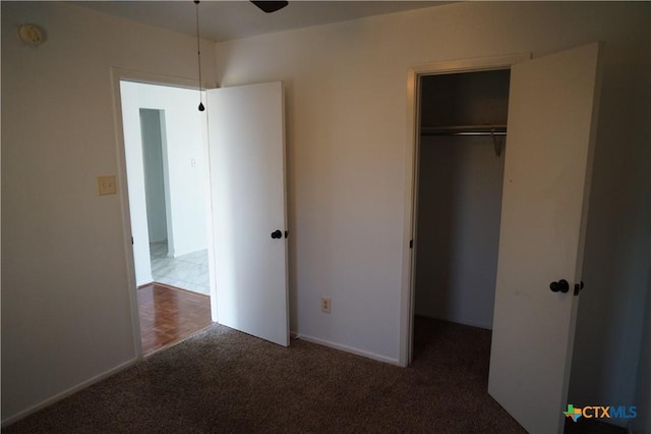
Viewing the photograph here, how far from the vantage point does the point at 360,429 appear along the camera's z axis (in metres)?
2.11

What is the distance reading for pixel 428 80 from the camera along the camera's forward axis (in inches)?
130

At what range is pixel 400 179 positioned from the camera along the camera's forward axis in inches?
100

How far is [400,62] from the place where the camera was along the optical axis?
97.0 inches

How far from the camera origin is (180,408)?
2.31 meters

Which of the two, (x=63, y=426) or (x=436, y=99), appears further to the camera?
(x=436, y=99)

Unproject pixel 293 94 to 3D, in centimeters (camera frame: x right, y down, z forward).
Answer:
(-24, -93, 288)

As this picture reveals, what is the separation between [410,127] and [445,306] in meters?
1.85

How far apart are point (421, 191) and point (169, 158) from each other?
3.63 metres

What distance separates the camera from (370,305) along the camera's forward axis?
2.81 metres

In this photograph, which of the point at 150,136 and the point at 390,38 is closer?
the point at 390,38

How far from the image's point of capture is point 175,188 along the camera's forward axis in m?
5.39

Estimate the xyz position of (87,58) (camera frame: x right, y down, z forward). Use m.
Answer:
(-1.48, -0.98, 2.36)

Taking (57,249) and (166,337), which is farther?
(166,337)

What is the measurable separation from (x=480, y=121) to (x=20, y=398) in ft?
12.2

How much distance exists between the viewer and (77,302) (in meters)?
2.43

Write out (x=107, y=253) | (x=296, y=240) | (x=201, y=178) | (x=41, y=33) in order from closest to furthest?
(x=41, y=33), (x=107, y=253), (x=296, y=240), (x=201, y=178)

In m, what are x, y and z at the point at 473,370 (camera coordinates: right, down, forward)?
(1.04, 1.08, 2.67)

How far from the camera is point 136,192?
4.33 m

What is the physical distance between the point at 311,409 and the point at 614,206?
2.05m

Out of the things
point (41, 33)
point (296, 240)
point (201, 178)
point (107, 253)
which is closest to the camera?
point (41, 33)

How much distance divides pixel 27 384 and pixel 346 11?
2.96 meters

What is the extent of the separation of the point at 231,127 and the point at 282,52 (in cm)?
70
